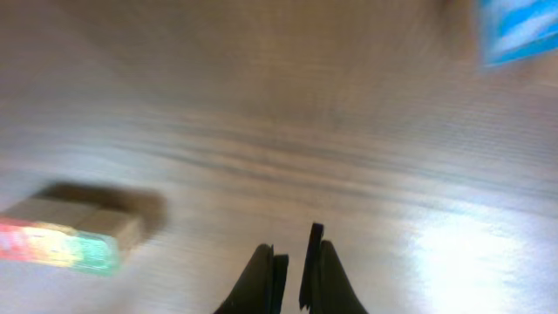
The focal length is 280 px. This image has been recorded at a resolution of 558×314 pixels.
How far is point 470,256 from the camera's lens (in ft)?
0.565

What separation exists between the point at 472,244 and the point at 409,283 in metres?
0.047

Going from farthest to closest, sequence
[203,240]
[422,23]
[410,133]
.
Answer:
[203,240]
[410,133]
[422,23]

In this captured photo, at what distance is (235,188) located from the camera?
18.0 centimetres

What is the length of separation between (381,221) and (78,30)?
0.207m

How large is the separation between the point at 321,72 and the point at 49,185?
0.684ft

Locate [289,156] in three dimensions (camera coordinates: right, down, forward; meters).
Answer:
(0.007, 0.000, 0.166)

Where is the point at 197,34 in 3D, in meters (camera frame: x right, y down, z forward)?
(-0.041, -0.063, 0.147)

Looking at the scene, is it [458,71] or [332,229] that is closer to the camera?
[458,71]

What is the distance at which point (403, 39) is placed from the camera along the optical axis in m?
0.132

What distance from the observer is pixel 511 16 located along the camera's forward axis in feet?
0.320

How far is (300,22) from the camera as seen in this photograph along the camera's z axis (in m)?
0.137

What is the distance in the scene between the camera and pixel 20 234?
18.6 centimetres

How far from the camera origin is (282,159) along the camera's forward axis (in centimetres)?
16.7

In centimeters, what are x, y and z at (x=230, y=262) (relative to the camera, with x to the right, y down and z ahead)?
(-3.3, 7.8, 20.6)

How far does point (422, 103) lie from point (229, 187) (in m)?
0.120

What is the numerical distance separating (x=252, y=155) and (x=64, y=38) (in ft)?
0.413

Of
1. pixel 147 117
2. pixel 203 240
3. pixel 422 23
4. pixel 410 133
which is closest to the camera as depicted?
pixel 422 23

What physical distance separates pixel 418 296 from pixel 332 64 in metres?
0.165

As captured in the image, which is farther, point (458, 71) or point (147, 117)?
point (147, 117)

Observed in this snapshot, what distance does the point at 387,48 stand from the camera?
0.135 meters

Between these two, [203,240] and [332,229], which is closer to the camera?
[332,229]

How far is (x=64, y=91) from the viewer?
172 mm
